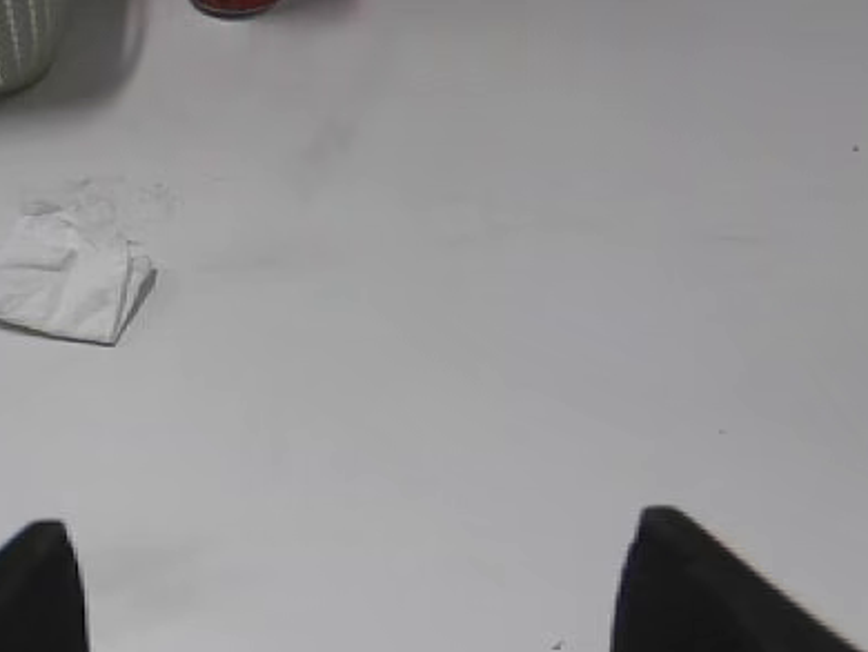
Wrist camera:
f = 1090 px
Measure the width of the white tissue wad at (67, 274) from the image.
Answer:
5.9 centimetres.
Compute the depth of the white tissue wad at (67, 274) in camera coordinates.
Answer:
42.8 centimetres.
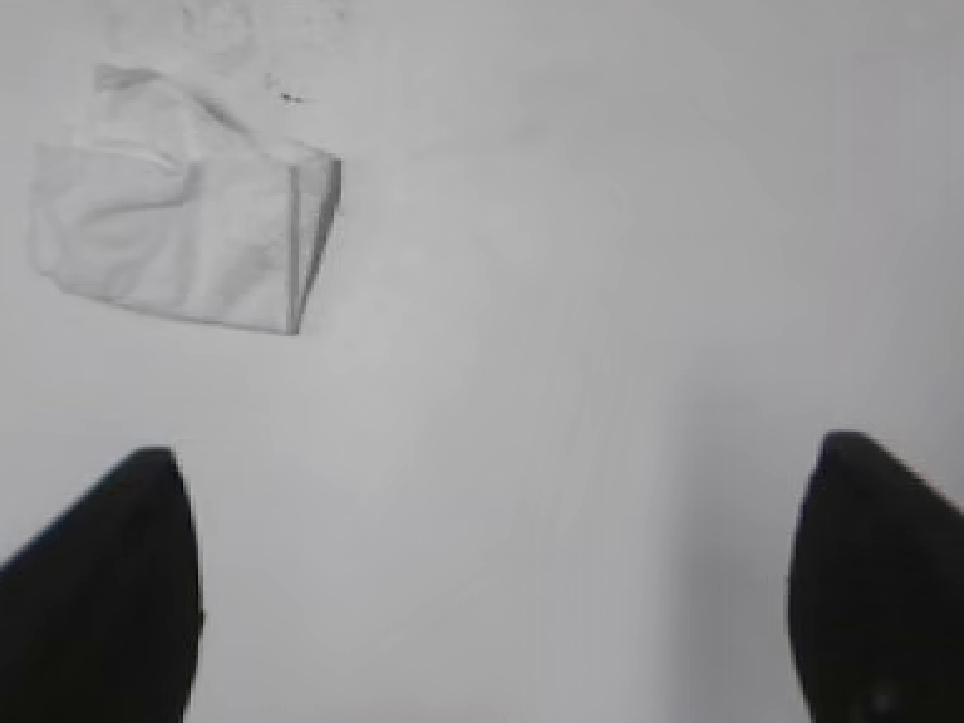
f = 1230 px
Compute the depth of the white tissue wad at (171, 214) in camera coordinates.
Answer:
28.8 centimetres.
